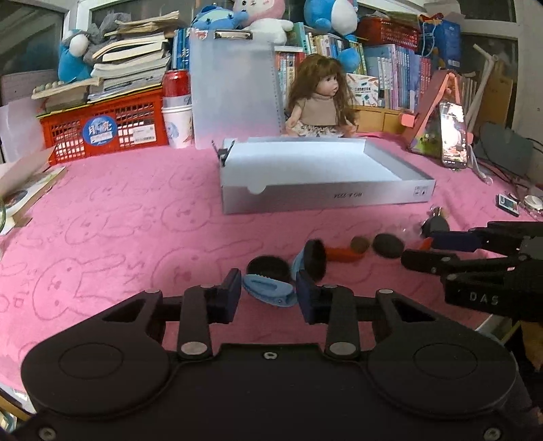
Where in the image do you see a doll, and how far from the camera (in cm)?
(322, 98), 58.4 cm

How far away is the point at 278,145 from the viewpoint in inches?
19.18

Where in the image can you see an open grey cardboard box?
(326,198)

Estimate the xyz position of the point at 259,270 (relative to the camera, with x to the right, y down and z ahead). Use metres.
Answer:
(-0.008, 0.045, 0.198)

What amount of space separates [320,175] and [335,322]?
0.344m

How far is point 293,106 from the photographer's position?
2.006 ft

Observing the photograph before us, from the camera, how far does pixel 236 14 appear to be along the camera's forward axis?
1.768ft

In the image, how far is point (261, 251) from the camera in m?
0.235

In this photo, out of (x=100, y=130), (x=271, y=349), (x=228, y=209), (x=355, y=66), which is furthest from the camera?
(x=355, y=66)

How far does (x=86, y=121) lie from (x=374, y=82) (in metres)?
0.842

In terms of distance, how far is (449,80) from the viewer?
1.529 feet

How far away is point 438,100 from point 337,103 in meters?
0.278

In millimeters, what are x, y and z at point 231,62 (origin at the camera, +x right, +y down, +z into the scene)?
(-96, -378, 549)

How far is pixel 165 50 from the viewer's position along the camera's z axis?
0.498m

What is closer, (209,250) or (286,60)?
(209,250)

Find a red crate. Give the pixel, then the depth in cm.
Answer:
(105, 129), 53.3 cm

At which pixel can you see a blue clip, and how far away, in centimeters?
[268, 290], 14.6 centimeters

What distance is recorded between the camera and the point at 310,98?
1.925ft

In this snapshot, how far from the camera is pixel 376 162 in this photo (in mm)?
473

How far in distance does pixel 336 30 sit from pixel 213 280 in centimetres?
79.9

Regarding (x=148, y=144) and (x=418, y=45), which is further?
(x=418, y=45)
